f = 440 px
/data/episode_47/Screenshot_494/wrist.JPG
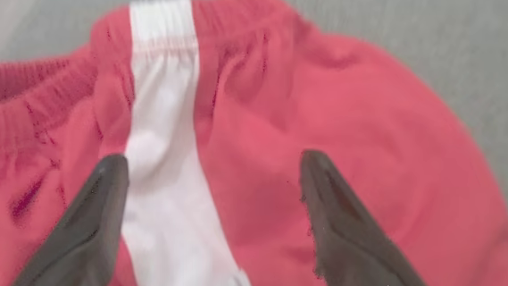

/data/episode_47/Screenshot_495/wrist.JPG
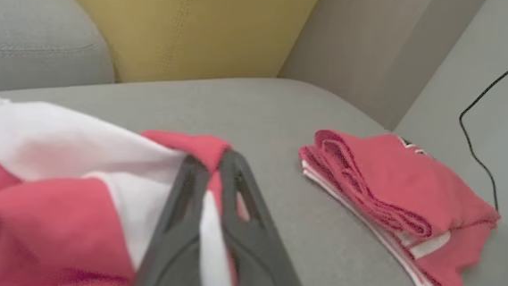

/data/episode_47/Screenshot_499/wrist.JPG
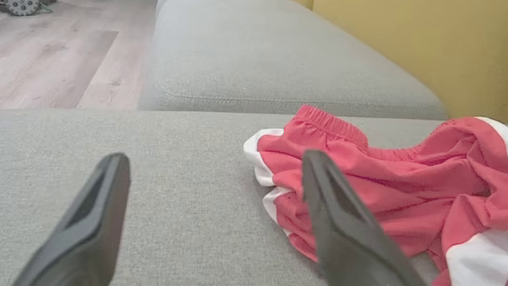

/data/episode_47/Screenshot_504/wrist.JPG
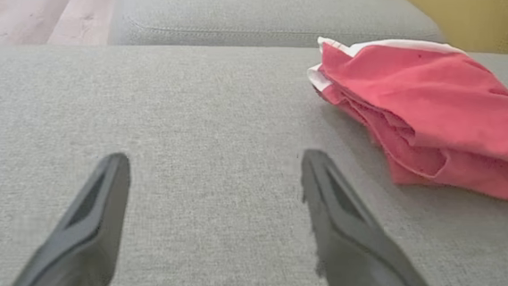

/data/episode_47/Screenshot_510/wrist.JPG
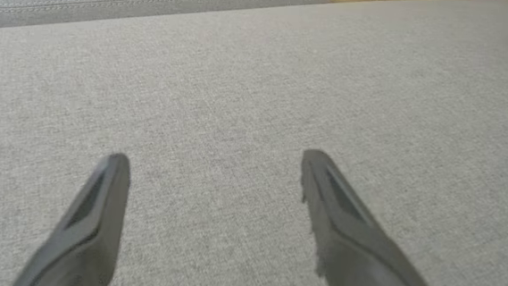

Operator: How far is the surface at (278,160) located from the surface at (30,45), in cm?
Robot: Approx. 21.5 centimetres.
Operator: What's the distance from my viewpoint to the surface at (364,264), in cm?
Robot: Approx. 7.6 centimetres.
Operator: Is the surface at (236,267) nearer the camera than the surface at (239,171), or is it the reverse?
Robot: The surface at (236,267).
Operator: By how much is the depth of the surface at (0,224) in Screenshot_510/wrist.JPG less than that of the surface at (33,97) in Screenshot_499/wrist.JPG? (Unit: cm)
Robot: 128.1 centimetres.
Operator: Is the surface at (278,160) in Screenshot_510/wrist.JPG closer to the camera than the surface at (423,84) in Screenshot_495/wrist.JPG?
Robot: Yes.
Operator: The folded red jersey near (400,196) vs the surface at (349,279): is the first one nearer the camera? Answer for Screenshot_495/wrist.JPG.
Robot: No.
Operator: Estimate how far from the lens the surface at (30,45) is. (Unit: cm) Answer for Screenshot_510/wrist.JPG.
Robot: Approx. 31.2 centimetres.
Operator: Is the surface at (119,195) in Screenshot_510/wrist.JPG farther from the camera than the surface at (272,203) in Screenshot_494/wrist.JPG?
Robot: No.
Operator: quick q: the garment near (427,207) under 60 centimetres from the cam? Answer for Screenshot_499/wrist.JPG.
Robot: Yes.
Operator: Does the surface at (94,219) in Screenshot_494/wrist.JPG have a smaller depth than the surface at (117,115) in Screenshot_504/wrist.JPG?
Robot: Yes.
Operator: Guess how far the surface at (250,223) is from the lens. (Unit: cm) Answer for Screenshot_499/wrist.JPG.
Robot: Approx. 35.2 centimetres.
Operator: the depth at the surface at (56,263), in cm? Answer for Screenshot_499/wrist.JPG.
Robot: Approx. 7.0 centimetres.
